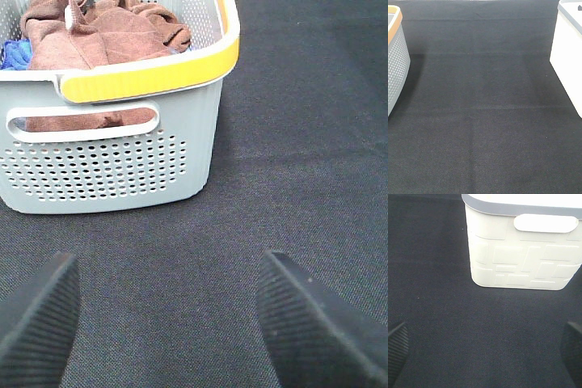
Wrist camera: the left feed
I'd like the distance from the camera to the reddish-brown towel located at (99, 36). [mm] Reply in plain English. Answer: Relative to the camera, the reddish-brown towel located at (99, 36) sits at a depth of 488 millimeters.
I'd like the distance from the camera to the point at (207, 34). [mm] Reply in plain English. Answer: Relative to the camera, the point at (207, 34) sits at a depth of 462 millimeters.
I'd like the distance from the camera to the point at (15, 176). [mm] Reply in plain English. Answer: Relative to the camera, the point at (15, 176) sits at a depth of 362 millimeters.
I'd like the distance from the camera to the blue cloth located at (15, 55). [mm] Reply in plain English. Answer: Relative to the camera, the blue cloth located at (15, 55) sits at a depth of 483 millimeters.
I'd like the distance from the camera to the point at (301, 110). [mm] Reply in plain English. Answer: Relative to the camera, the point at (301, 110) sits at a depth of 538 millimeters.
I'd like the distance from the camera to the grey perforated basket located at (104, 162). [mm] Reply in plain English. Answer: Relative to the camera, the grey perforated basket located at (104, 162) sits at a depth of 361 millimeters.
